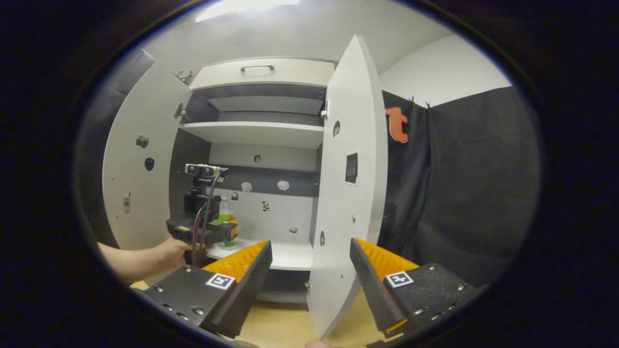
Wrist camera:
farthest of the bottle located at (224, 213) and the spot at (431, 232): the spot at (431, 232)
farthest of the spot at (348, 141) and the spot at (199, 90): the spot at (199, 90)
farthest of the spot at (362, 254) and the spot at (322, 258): the spot at (322, 258)
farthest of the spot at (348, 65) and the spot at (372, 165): the spot at (348, 65)
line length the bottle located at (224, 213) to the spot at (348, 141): 442 millimetres
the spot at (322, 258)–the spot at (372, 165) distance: 247 millimetres
